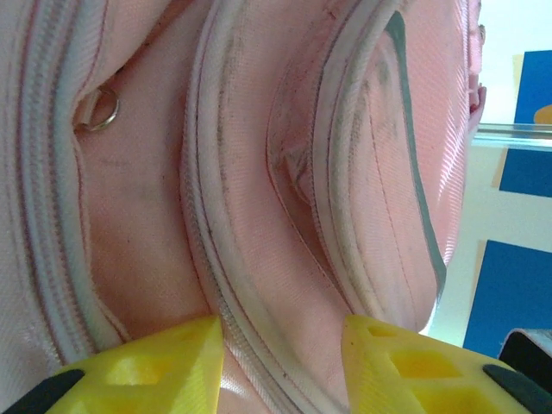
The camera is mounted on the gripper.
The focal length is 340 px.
Input: Before approaching the pink fabric backpack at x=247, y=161, how far must I move horizontally and vertically to be lined up in cm? Roughly is fine.
Output: 1 centimetre left, then 4 centimetres up
